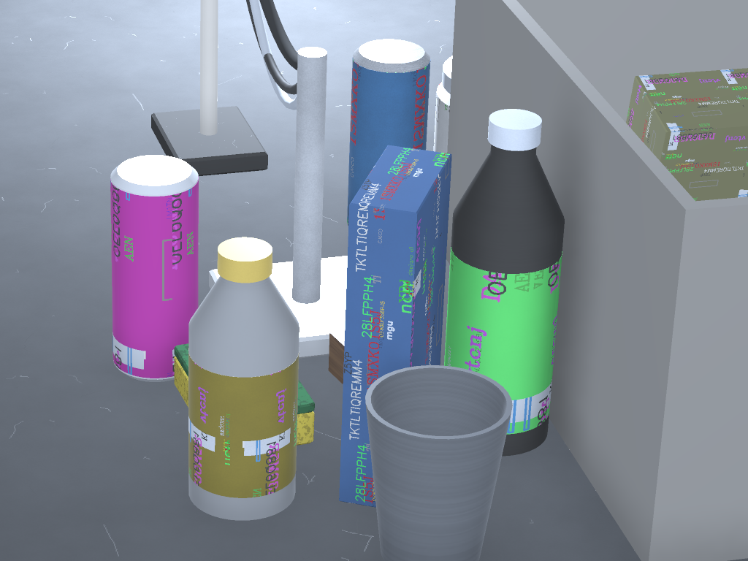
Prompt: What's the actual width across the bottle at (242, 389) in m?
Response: Something like 0.06 metres.

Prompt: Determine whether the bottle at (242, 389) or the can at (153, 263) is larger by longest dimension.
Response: The bottle.

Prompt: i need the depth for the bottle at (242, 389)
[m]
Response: Its depth is about 1.31 metres.

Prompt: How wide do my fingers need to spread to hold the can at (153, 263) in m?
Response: 0.05 metres, roughly.

